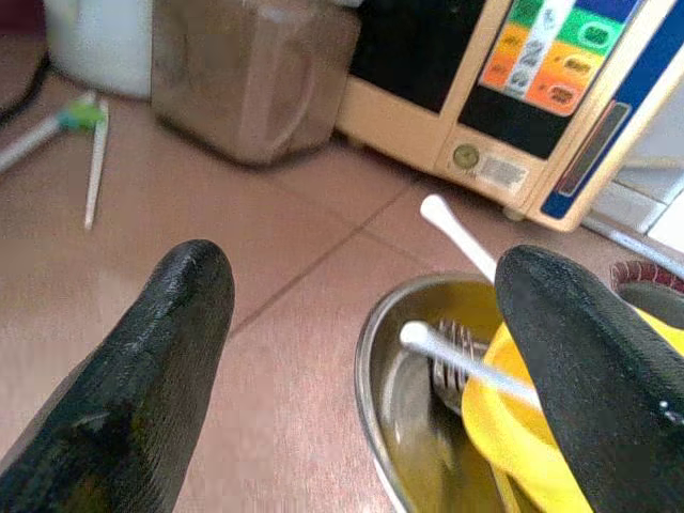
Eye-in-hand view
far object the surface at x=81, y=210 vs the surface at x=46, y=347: the surface at x=81, y=210
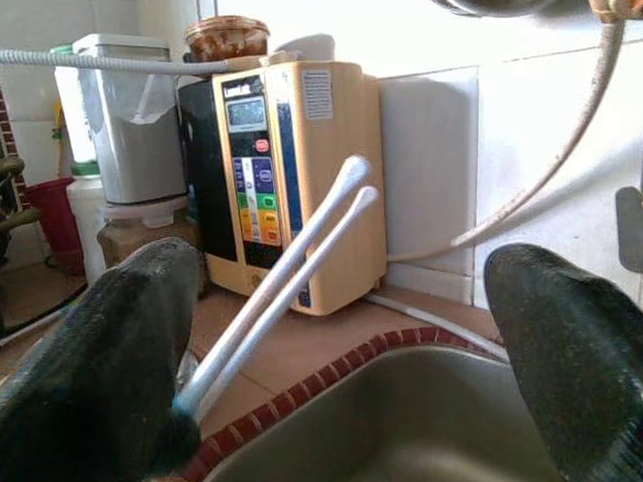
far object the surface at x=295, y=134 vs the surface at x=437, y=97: the surface at x=437, y=97
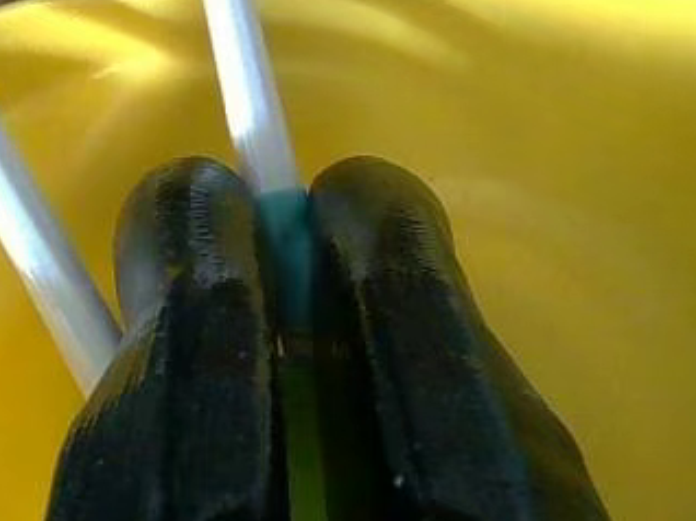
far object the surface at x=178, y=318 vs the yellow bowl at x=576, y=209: the yellow bowl at x=576, y=209
